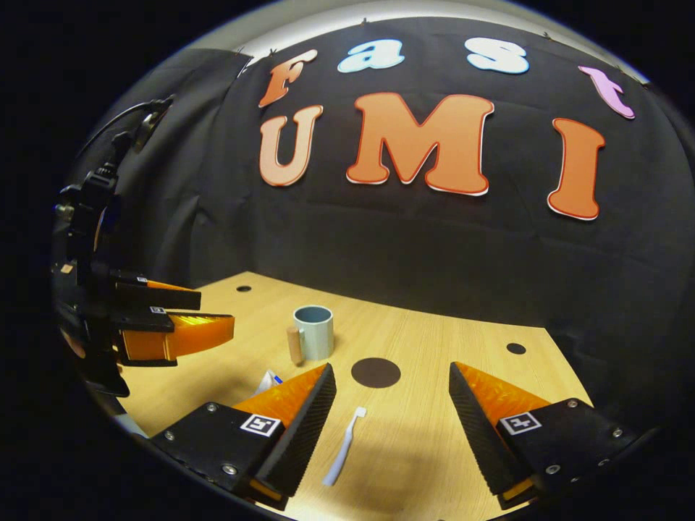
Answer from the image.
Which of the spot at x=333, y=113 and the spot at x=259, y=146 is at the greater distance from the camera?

the spot at x=259, y=146

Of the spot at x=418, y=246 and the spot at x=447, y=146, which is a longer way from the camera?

the spot at x=418, y=246

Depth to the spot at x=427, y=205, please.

51.6 cm

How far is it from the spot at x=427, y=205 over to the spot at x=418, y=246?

12.3 cm

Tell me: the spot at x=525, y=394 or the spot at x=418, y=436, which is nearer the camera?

the spot at x=525, y=394

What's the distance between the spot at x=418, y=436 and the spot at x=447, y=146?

62.8 cm

